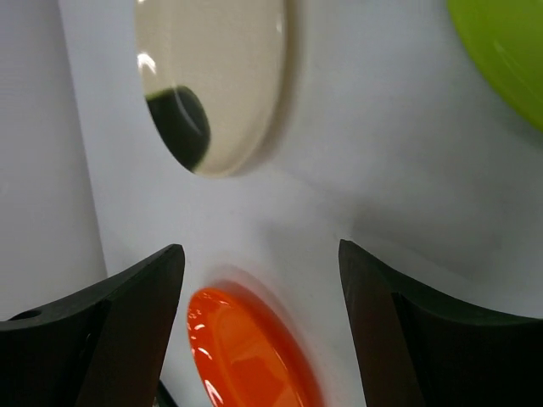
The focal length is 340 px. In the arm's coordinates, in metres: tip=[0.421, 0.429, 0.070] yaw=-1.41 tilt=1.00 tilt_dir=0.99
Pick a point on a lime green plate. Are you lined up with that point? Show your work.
Lime green plate: at (501, 31)
Spot straight below the gripper: (316, 230)
Error right in the picture ≈ 0.075 m
Error up in the picture ≈ 0.079 m
Picture right, in the arm's axes = (cos(yaw), sin(yaw)) = (cos(-1.41), sin(-1.41)) = (0.160, -0.987)
Picture up, in the arm's axes = (-sin(yaw), cos(yaw)) = (0.987, 0.160)
Move = error right × picture right + error up × picture up = 0.075 × (0.160, -0.987) + 0.079 × (0.987, 0.160) = (0.090, -0.061) m
Goal = tip + move = (0.421, 0.429) + (0.090, -0.061) = (0.511, 0.368) m
Length of the move = √(0.090² + (-0.061)²) = 0.109 m
Lined up (within 0.02 m)? 0.109 ≥ 0.02, so no
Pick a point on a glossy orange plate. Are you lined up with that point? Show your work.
Glossy orange plate: at (251, 364)
Spot straight below the gripper: (316, 230)
Error right in the picture ≈ -0.064 m
Error up in the picture ≈ -0.126 m
Picture right, in the arm's axes = (cos(yaw), sin(yaw)) = (cos(-1.41), sin(-1.41)) = (0.160, -0.987)
Picture up, in the arm's axes = (-sin(yaw), cos(yaw)) = (0.987, 0.160)
Move = error right × picture right + error up × picture up = -0.064 × (0.160, -0.987) + (-0.126) × (0.987, 0.160) = (-0.135, 0.043) m
Goal = tip + move = (0.421, 0.429) + (-0.135, 0.043) = (0.286, 0.472) m
Length of the move = √((-0.135)² + 0.043²) = 0.142 m
Lined up (within 0.02 m)? 0.142 ≥ 0.02, so no
